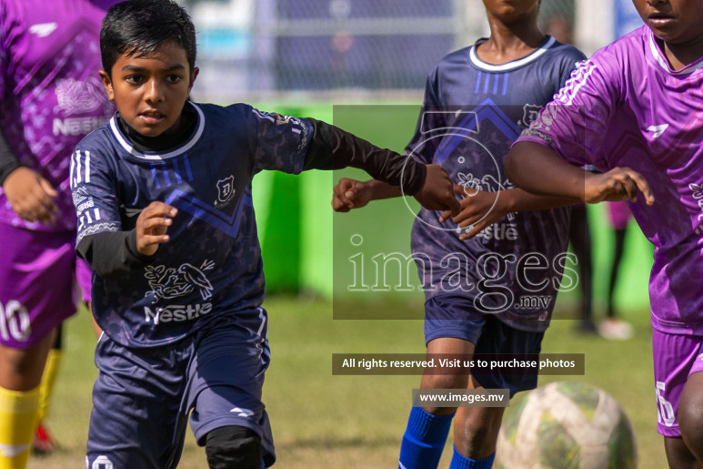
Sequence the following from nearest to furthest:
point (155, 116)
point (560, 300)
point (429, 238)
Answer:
point (155, 116), point (429, 238), point (560, 300)

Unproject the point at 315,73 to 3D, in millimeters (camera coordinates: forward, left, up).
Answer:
(33104, 369, 1637)

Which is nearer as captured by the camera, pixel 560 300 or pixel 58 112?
pixel 58 112

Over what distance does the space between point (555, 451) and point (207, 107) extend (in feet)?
8.31

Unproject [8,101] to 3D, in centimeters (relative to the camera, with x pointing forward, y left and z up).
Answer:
(1183, 124, 48)

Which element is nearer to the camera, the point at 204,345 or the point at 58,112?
the point at 204,345

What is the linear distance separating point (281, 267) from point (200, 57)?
4224mm

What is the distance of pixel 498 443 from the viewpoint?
11.2 m

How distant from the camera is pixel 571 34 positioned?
23907 millimetres

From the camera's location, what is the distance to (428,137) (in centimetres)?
1010

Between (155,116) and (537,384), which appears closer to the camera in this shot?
(155,116)

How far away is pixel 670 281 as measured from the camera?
27.1 feet

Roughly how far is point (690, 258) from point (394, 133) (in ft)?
62.9

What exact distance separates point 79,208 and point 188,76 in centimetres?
52

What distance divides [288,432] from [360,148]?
802cm

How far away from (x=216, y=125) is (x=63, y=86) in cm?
347

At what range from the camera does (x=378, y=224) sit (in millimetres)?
26680

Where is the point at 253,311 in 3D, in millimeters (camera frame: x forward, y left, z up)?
(8418, 254, -200)

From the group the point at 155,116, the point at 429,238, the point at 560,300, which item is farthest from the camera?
the point at 560,300

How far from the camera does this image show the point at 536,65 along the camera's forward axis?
984 centimetres

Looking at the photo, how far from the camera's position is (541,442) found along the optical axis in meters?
10.7

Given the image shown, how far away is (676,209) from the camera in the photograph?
823cm

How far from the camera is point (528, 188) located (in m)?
7.99
